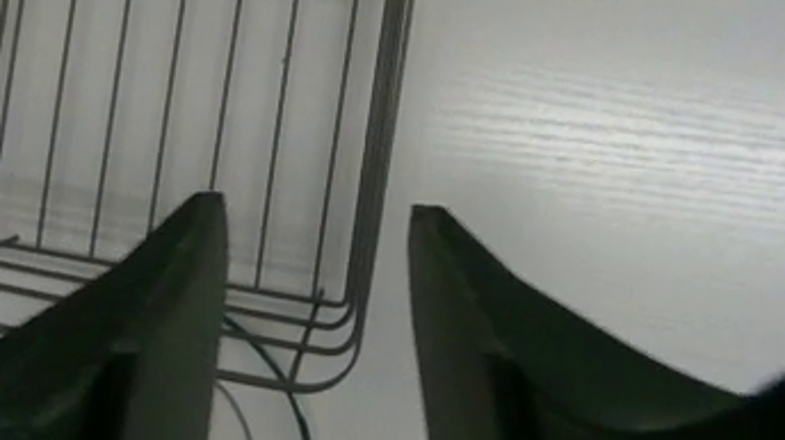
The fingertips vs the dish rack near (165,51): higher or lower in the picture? lower
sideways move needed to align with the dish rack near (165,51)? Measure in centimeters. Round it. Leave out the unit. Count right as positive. -8
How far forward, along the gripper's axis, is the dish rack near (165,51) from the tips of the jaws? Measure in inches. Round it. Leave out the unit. 10
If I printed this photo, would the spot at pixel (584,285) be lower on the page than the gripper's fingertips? yes
